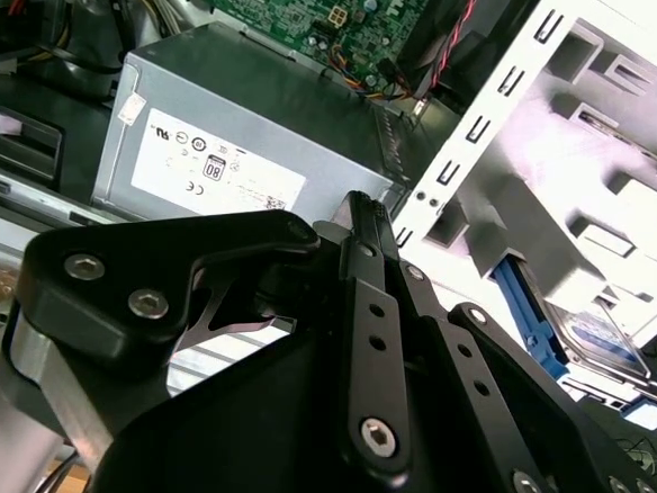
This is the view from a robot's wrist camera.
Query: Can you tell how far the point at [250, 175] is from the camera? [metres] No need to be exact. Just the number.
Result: 0.22
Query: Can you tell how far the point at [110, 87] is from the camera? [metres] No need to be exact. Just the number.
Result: 0.34
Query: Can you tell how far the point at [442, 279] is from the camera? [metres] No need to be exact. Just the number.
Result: 0.44
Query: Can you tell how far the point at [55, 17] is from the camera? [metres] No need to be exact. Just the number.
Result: 0.30
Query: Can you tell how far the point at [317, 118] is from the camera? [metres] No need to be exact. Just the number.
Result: 0.24
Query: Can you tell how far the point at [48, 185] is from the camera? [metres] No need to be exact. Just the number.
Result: 0.22
